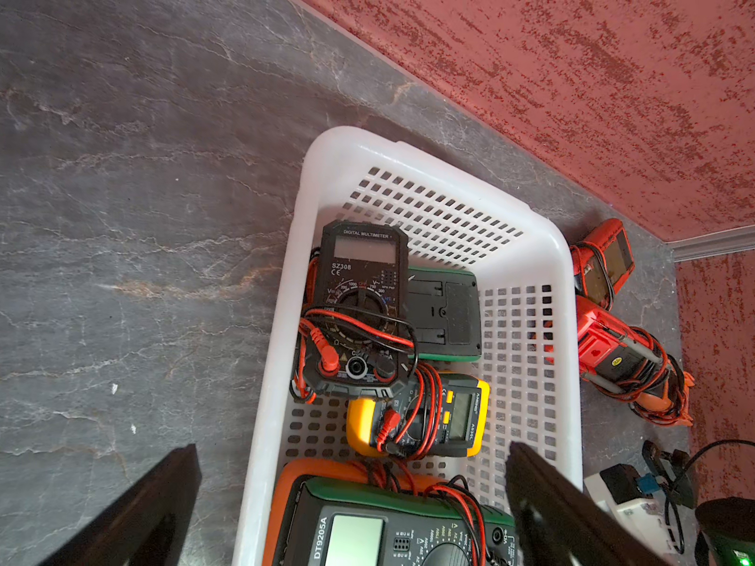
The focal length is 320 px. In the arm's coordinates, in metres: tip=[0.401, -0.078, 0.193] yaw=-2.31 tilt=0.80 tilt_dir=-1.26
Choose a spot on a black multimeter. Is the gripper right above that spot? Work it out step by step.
Black multimeter: at (364, 260)
Going straight down, the gripper lands at: (282, 415)
Gap right in the picture ≈ 0.061 m
Gap up in the picture ≈ 0.088 m
Picture right, in the arm's axes = (cos(yaw), sin(yaw)) = (cos(-2.31), sin(-2.31)) = (-0.674, -0.739)
Picture up, in the arm's axes = (-sin(yaw), cos(yaw)) = (0.739, -0.674)
Move = gap right × picture right + gap up × picture up = 0.061 × (-0.674, -0.739) + 0.088 × (0.739, -0.674) = (0.024, -0.104) m
Target = tip + move = (0.401, -0.078) + (0.024, -0.104) = (0.425, -0.182) m
Distance to move = √(0.024² + (-0.104)²) = 0.107 m
Lined up (within 0.02 m)? 0.107 ≥ 0.02, so no
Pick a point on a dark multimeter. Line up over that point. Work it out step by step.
Dark multimeter: at (348, 523)
Going straight down, the gripper lands at: (282, 415)
Gap right in the picture ≈ 0.049 m
Gap up in the picture ≈ -0.066 m
Picture right, in the arm's axes = (cos(yaw), sin(yaw)) = (cos(-2.31), sin(-2.31)) = (-0.674, -0.739)
Picture up, in the arm's axes = (-sin(yaw), cos(yaw)) = (0.739, -0.674)
Move = gap right × picture right + gap up × picture up = 0.049 × (-0.674, -0.739) + (-0.066) × (0.739, -0.674) = (-0.082, 0.008) m
Target = tip + move = (0.401, -0.078) + (-0.082, 0.008) = (0.319, -0.070) m
Distance to move = √((-0.082)² + 0.008²) = 0.082 m
Lined up before the move (within 0.02 m)? 0.082 ≥ 0.02, so no
